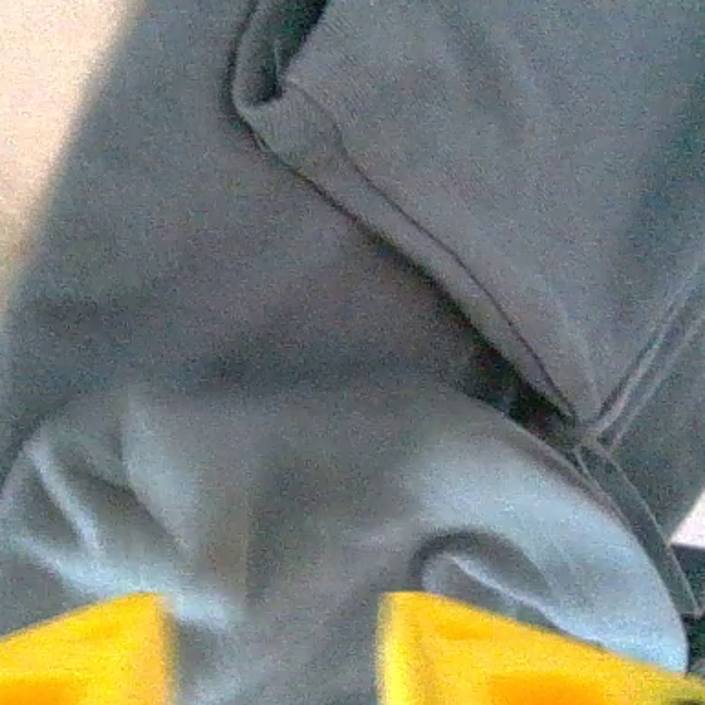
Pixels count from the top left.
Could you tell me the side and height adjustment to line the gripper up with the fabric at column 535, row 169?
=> 58 mm to the right / 41 mm up.
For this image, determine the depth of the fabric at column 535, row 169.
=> 159 mm.
